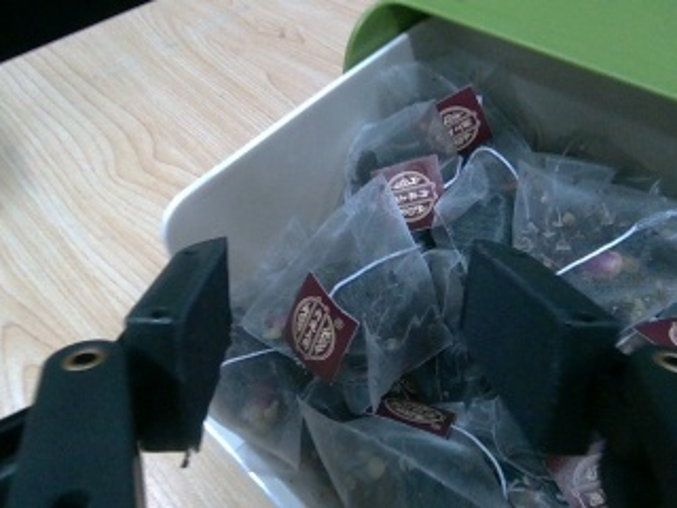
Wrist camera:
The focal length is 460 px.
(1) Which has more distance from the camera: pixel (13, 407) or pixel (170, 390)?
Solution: pixel (13, 407)
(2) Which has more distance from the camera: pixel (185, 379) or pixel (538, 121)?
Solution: pixel (538, 121)
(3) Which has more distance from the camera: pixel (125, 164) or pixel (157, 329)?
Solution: pixel (125, 164)
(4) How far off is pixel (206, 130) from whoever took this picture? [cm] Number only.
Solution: 29.9
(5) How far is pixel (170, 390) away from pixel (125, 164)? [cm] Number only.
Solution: 25.0
